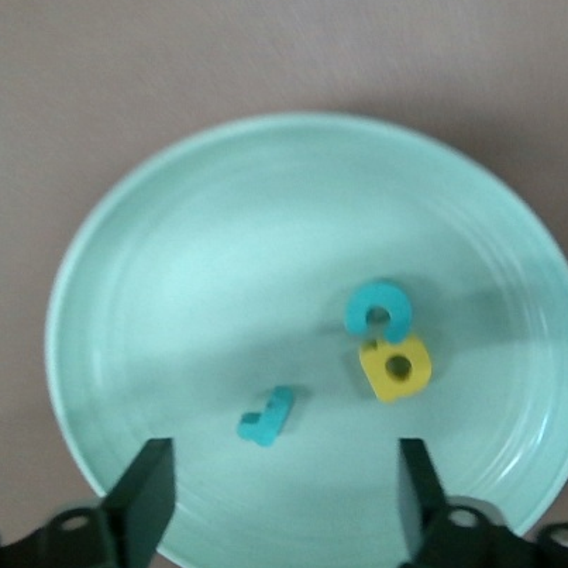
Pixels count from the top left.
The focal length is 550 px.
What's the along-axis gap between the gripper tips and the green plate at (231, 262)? About 1.8 inches.
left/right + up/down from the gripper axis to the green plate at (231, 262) Left by 0.9 inches, then up by 2.2 inches.
